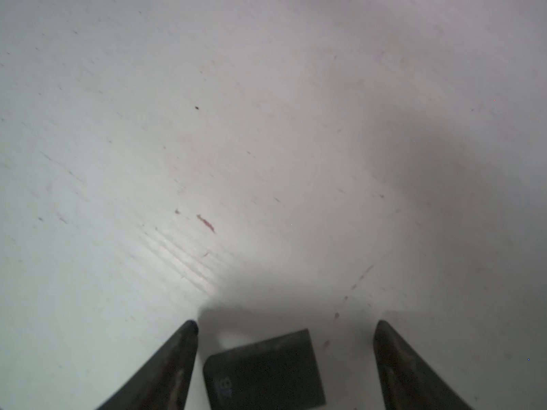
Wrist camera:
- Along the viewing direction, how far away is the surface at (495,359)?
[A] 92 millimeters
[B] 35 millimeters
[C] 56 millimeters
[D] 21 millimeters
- [A]
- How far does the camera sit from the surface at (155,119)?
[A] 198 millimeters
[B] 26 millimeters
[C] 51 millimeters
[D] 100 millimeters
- [D]
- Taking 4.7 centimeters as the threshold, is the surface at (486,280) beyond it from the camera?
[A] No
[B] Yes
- [B]
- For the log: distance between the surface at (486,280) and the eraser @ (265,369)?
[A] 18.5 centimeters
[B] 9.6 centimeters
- [B]
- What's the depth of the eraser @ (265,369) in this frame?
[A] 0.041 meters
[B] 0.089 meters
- [B]
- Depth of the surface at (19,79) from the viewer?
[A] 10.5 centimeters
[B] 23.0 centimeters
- [A]
